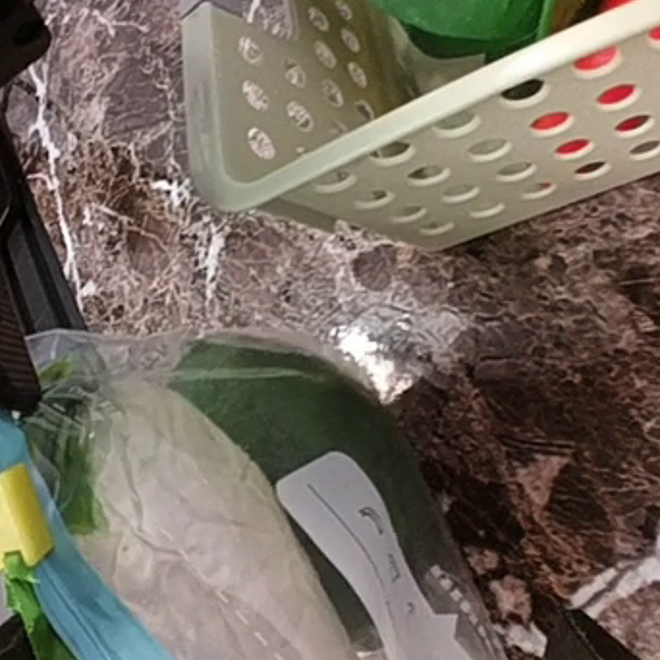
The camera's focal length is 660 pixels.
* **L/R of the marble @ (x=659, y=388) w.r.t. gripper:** Right.
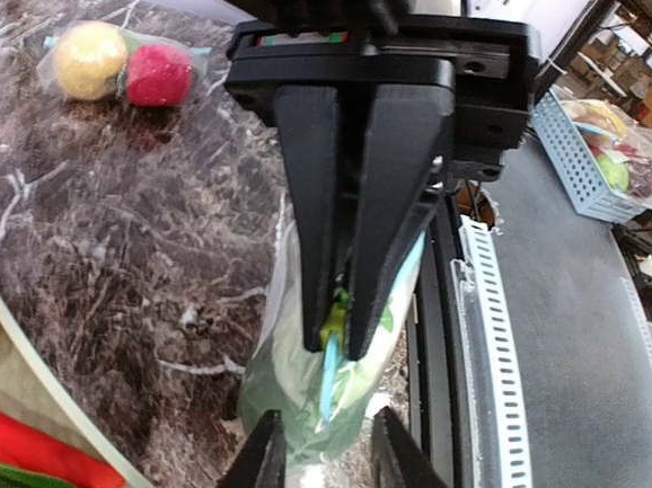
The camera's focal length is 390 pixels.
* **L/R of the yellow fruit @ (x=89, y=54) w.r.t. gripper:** Left.
